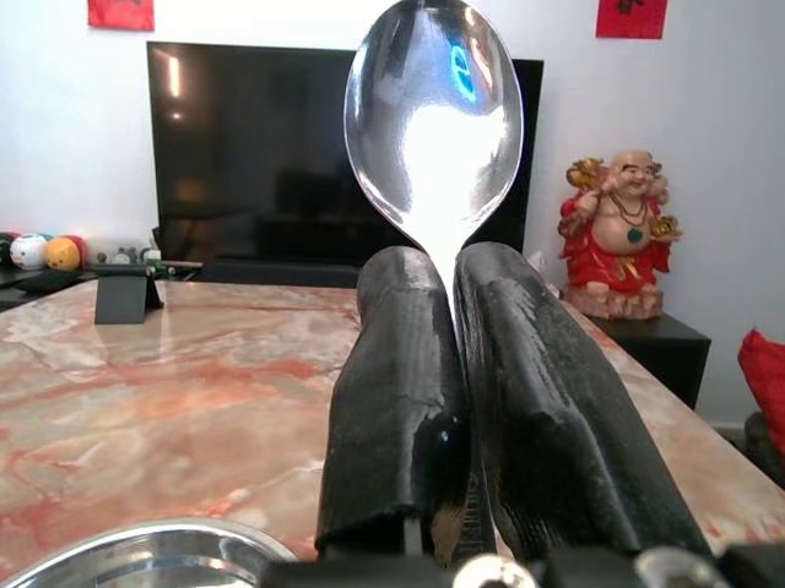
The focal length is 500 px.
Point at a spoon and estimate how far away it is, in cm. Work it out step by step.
Location: (432, 107)
Edges: (350, 158), (519, 158)
Size in the image = 519 - 350 = 169 px
True size ~ 3.8 cm
Distance from the camera = focal length * true size / size in the image = 500 * 3.8 / 169 = 11.2 cm
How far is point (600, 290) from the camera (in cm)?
138.4
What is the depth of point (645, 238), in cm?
136.4
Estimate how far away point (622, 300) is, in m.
1.381
